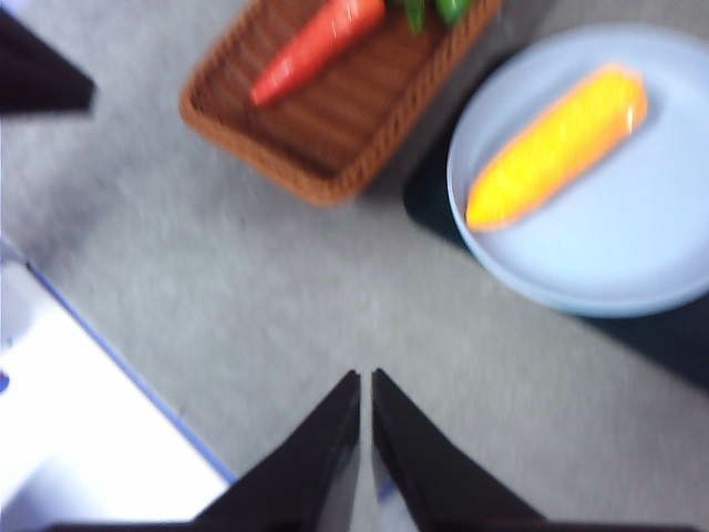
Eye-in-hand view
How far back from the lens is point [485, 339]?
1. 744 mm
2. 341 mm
2. 341 mm
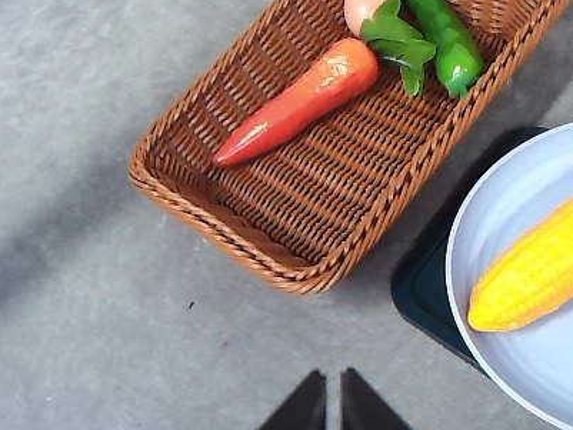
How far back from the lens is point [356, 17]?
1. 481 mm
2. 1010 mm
1. 481 mm
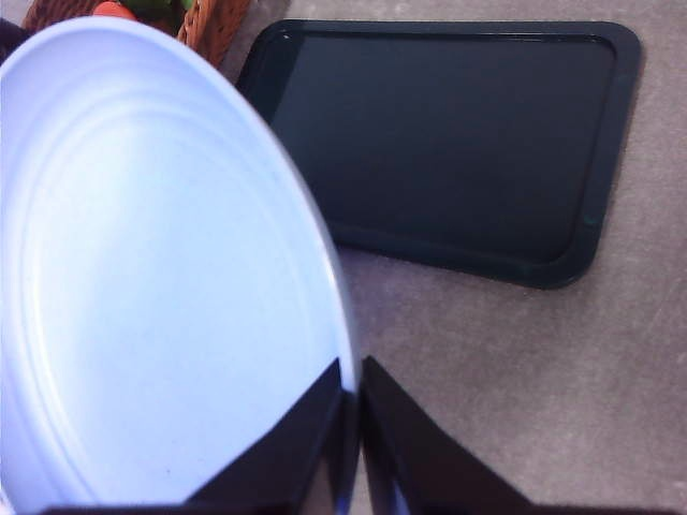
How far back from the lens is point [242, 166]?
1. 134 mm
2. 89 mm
1. 134 mm
